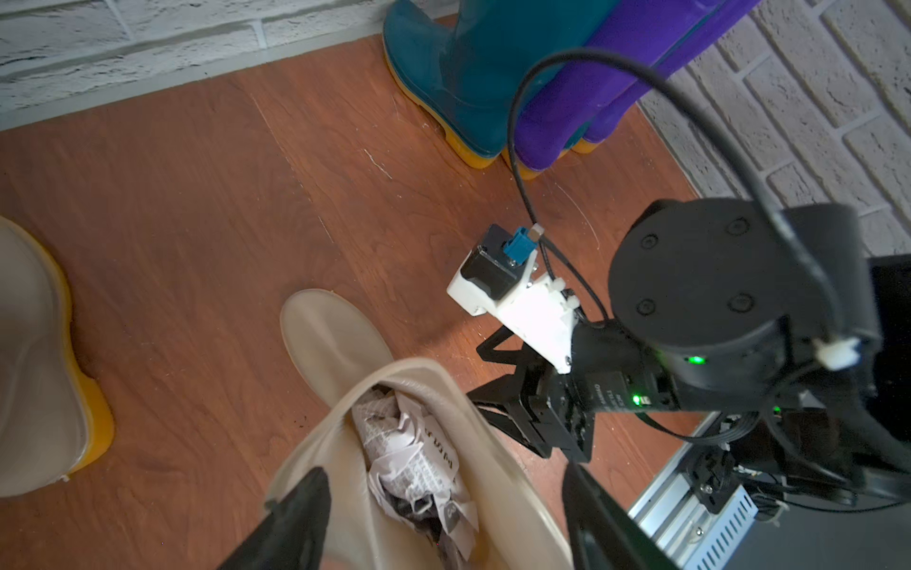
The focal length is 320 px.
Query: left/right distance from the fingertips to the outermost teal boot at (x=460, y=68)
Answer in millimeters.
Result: 15 millimeters to the right
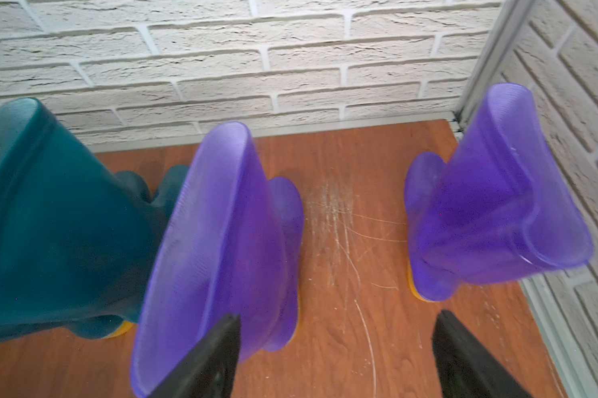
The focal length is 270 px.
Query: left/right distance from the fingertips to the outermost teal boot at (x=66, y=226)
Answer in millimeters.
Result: 260 millimeters to the left
